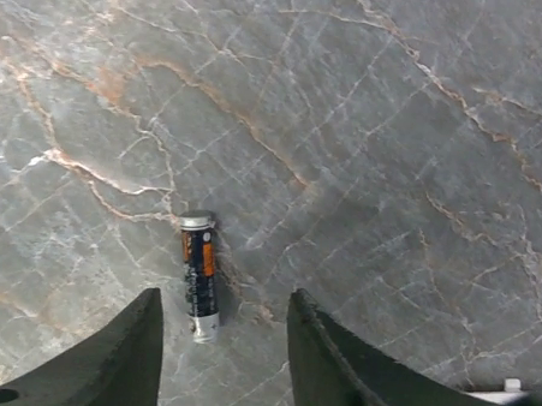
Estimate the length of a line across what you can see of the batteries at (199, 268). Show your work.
True span ≈ 4.4 cm
Opposite edges: (197, 210), (203, 341)
Span in pixels = √((203 − 197)² + (341 − 210)²) = 131 px
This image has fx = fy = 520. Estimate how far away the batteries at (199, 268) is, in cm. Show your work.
Distance from the camera = focal length × true span / span in pixels = 520 × 4.4 / 131 = 17.5 cm
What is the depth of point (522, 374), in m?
0.17
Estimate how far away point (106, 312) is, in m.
0.18
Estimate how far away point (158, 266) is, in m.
0.17
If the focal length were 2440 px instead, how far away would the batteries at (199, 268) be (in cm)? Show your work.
Distance from the camera = focal length × true span / span in pixels = 2440 × 4.4 / 131 = 82.0 cm
